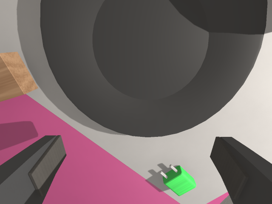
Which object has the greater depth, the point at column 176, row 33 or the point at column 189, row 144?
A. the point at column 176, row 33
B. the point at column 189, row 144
B

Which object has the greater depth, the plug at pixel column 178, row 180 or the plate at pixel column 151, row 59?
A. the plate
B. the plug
B

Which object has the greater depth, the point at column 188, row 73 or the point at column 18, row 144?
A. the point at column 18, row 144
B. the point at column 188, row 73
A

